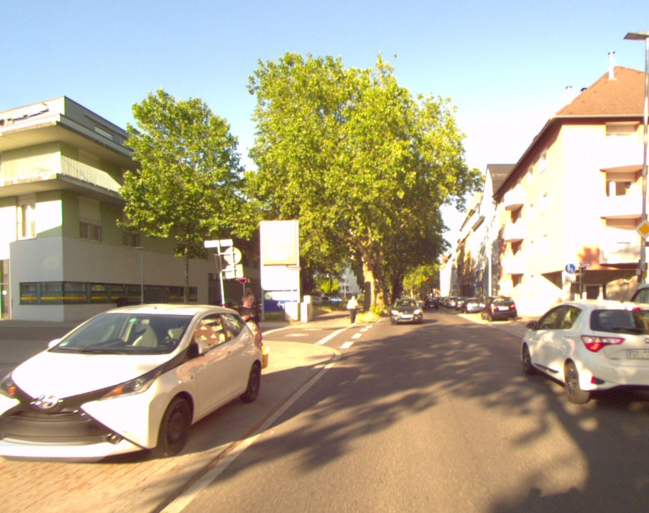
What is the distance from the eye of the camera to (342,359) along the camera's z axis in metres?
12.0

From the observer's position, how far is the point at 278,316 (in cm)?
2916

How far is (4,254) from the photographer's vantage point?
32.8 metres

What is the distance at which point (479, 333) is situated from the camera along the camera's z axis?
57.7 feet

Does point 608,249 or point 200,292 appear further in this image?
point 200,292

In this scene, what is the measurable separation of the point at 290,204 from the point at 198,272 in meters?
15.3

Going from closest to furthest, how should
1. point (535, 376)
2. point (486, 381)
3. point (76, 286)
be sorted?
1. point (535, 376)
2. point (486, 381)
3. point (76, 286)

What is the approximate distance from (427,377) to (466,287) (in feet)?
234

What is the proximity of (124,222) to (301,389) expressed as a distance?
31135mm

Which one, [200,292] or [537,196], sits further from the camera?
[200,292]

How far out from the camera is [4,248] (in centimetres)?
3276

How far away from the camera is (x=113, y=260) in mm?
34110

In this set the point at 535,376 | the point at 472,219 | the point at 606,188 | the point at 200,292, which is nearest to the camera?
the point at 535,376

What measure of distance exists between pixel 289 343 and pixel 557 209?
18.8m

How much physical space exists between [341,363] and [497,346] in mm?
5359

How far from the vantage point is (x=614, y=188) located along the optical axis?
2432 centimetres

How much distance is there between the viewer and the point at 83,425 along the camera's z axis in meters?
4.00

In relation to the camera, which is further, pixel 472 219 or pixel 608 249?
pixel 472 219

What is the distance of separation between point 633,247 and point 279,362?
21.5 m

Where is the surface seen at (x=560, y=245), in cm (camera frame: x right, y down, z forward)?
(1414, -70, 2450)

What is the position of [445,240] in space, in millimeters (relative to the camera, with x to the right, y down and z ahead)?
(17404, -2166, 60698)

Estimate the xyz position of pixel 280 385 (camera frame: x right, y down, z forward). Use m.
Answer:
(-0.78, 2.51, 8.60)

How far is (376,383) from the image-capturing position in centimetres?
849
